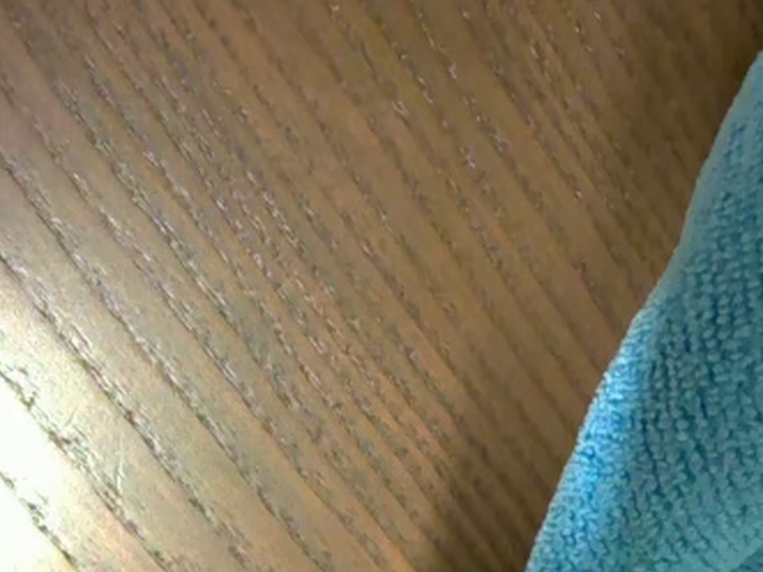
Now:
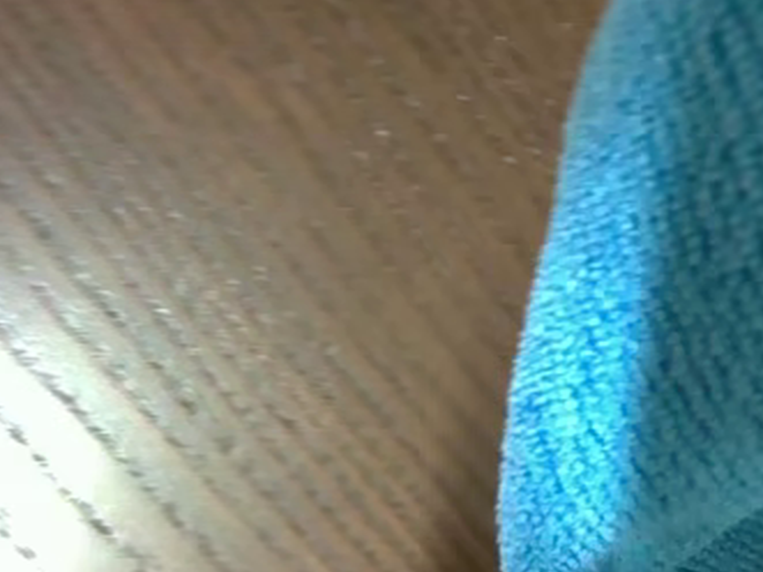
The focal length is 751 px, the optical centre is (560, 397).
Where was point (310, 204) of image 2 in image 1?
[404, 223]
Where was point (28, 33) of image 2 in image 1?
[170, 60]
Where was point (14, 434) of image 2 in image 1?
[128, 418]
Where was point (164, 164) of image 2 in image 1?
[280, 182]
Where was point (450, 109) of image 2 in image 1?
[532, 147]
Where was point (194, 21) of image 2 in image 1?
[315, 57]
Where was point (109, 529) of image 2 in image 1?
[206, 508]
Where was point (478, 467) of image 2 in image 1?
[536, 465]
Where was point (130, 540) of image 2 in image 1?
[224, 519]
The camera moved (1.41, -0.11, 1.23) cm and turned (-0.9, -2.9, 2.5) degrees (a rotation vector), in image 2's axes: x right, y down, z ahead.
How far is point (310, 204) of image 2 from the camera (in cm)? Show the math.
Same point in image 1: (404, 223)
Lens distortion: small
Corrected for the turn = (404, 223) rotated by (0.9, 2.9, -2.5) degrees = (435, 218)
Disparity in x = 435 − 310 = 125 px
Pixels from centre = 435 − 560 = -125 px
Depth = (focal length × move right − pixels from centre × move ahead) / disparity = (751 × 1.41 − (-125) × 1.23) / 125 = (1058.91 − (-153.75)) / 125 = 1212.66 / 125 = 9.7 cm
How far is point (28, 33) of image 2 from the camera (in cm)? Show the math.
Same point in image 1: (170, 60)
Lens distortion: small
Corrected for the turn = (170, 60) rotated by (0.9, 2.9, -2.5) degrees = (200, 71)
Disparity in x = 200 − 28 = 172 px
Pixels from centre = 200 − 560 = -360 px
Depth = (focal length × move right − pixels from centre × move ahead) / disparity = (751 × 1.41 − (-360) × 1.23) / 172 = (1058.91 − (-442.8)) / 172 = 1501.71 / 172 = 8.7 cm
